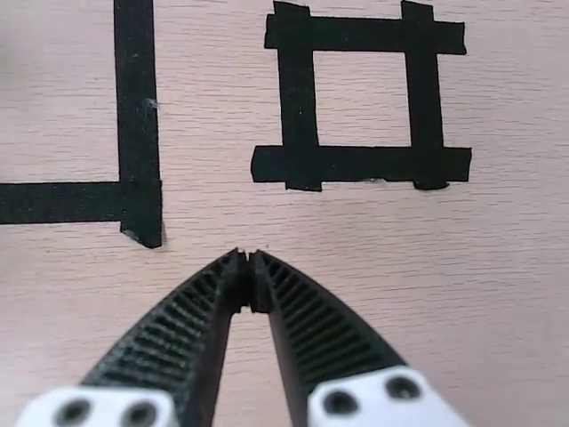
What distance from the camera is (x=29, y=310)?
18.2cm

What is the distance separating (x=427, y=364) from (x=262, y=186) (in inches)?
4.78

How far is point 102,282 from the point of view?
0.614 ft

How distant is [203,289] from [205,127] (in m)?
0.110

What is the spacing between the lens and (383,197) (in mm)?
210

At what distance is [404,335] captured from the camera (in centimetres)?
20.3

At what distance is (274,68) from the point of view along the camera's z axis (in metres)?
0.209

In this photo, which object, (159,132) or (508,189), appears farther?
(508,189)

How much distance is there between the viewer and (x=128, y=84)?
0.198m

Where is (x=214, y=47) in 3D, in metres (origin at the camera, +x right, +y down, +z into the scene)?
(-0.033, -0.082, 0.206)

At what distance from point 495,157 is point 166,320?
198mm

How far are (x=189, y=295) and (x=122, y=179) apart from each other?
10.5cm

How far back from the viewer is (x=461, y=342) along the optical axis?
0.679 ft

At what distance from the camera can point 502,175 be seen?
8.68 inches

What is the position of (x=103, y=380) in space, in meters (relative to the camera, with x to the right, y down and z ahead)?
(-0.036, 0.035, 0.082)

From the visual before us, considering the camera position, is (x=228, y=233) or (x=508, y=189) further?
(x=508, y=189)

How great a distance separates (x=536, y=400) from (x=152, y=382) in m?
0.213

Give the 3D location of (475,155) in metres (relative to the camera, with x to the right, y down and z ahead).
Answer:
(0.106, -0.029, 0.220)

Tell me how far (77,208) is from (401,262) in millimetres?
160

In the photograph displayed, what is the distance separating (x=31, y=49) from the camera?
0.635 feet
